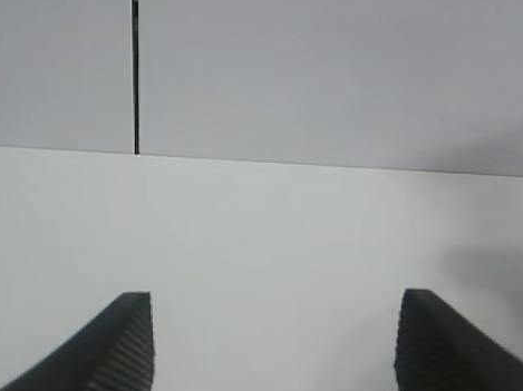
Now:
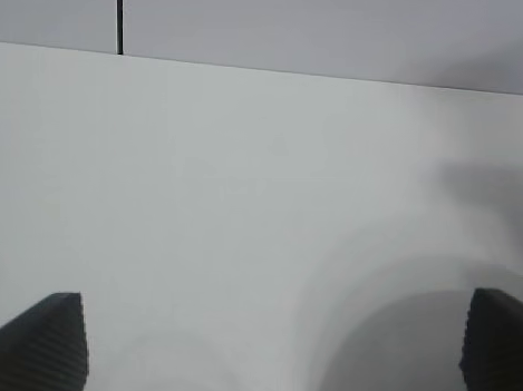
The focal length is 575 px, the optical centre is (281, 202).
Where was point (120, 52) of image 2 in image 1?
[137, 152]
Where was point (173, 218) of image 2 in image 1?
[182, 313]
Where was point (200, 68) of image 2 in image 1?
[208, 163]
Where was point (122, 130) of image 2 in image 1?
[134, 227]
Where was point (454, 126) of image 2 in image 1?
[454, 210]
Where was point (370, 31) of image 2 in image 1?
[368, 126]
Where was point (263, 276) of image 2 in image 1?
[270, 370]
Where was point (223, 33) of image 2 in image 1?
[230, 132]
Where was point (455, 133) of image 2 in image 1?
[456, 217]
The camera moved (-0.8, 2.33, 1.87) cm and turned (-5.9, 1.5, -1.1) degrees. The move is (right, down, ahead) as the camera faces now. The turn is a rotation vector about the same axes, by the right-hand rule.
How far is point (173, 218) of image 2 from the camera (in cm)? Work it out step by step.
Match in image 1: (182, 313)
Lens distortion: small
Without the rotation = (182, 313) rotated by (5.9, -1.5, 1.1) degrees = (166, 251)
Parallax in y = 251 - 218 = 33 px
Pixels from centre = 251 - 202 = 49 px
Depth = (focal length * move down - pixels from centre * move ahead) / parallax = (575 * 2.33 - 49 * 1.87) / 33 = (1339.75 - 91.63) / 33 = 1248.12 / 33 = 37.8 cm
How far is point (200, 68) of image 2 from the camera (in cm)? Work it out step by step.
Match in image 1: (208, 163)
Lens distortion: small
Without the rotation = (208, 163) rotated by (5.9, -1.5, 1.1) degrees = (193, 101)
Parallax in y = 101 - 68 = 33 px
Pixels from centre = 101 - 202 = -101 px
Depth = (focal length * move down - pixels from centre * move ahead) / parallax = (575 * 2.33 - (-101) * 1.87) / 33 = (1339.75 - (-188.87)) / 33 = 1528.62 / 33 = 46.3 cm
